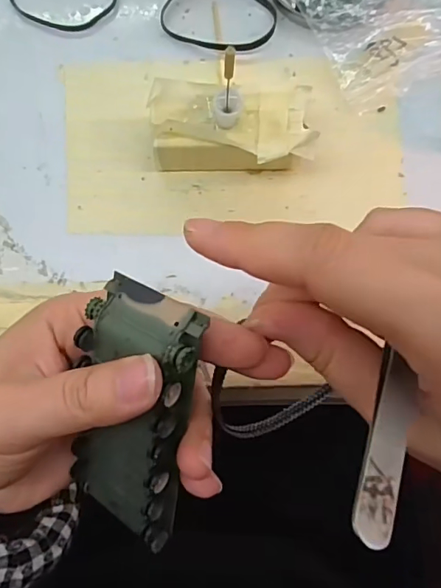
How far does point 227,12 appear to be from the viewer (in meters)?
0.30

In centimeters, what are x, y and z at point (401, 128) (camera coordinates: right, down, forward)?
(10.5, -9.6, 29.0)

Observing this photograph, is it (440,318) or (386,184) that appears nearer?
(440,318)

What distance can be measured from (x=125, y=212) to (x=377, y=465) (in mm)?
202

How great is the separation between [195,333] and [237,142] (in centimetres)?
13.3

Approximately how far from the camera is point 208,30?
298 mm

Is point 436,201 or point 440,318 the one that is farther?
point 436,201

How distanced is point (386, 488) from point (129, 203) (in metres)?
0.21

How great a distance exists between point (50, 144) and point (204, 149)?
98 mm

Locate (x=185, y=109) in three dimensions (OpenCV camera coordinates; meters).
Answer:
(-0.018, -0.096, 0.252)

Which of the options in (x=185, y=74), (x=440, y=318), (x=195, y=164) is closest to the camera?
(x=440, y=318)

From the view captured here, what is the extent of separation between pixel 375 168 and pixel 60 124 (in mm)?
187

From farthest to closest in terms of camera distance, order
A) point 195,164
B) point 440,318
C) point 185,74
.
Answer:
point 185,74, point 195,164, point 440,318

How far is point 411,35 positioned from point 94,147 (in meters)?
0.20

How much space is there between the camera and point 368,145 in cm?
28.8

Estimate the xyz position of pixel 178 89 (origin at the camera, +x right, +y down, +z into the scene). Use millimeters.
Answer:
(-22, -106, 250)

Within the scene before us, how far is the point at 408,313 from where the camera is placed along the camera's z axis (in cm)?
12.2

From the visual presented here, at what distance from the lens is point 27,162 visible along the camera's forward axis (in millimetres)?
282

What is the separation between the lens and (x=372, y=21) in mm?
285

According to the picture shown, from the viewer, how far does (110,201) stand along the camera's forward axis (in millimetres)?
280

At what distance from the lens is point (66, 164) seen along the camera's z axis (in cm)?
28.4

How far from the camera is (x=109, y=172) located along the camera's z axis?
28.2 centimetres
